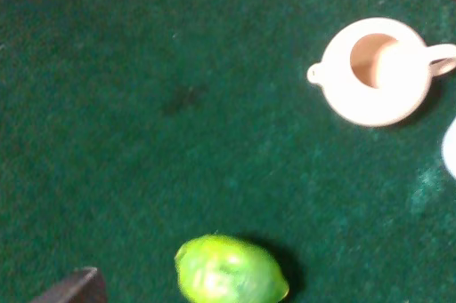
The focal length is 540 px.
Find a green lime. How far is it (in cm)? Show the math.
Location: (230, 276)
Edges: (176, 254), (280, 301)
Span in the image = sqrt((280 - 176)^2 + (301 - 254)^2) = 114 px
Actual span ≈ 8.8 cm
Depth = focal length * actual span / span in the image = 540 * 8.8 / 114 = 41.7 cm
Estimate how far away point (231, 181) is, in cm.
47.4
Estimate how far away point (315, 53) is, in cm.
49.2
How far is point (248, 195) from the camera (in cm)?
47.0
